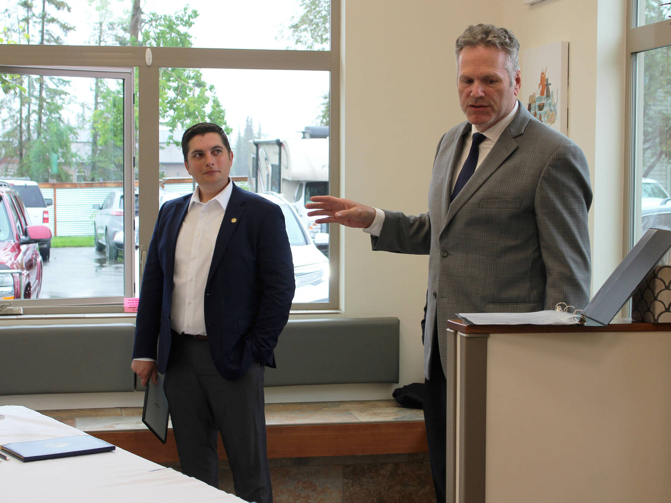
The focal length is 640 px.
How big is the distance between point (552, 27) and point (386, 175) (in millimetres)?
1176

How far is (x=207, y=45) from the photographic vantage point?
12.3 ft

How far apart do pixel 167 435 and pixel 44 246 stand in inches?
56.7

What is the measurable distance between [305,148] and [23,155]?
163 cm

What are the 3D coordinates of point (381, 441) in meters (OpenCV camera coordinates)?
(0.23, 0.94, 3.18)

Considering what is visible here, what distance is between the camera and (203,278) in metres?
2.37

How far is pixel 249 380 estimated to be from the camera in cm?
234

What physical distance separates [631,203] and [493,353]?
231 centimetres

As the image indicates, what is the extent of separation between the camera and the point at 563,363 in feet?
4.13

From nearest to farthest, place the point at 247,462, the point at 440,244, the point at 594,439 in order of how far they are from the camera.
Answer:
the point at 594,439, the point at 440,244, the point at 247,462

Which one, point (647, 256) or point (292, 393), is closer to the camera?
point (647, 256)

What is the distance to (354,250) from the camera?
3.76m

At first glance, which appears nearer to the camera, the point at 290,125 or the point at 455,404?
the point at 455,404

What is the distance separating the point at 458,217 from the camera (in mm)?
1667

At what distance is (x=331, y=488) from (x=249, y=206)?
5.27 ft

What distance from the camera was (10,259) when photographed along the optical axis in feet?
11.9

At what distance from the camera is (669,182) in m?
3.00

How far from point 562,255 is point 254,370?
1.26 metres

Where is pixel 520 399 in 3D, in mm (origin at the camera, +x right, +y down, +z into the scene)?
(358, 287, 1247)

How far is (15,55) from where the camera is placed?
11.6ft

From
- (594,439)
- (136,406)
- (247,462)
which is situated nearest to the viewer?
(594,439)

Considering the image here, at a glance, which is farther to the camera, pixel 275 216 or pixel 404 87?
pixel 404 87

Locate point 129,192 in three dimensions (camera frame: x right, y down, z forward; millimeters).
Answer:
(-1213, -347, 3746)
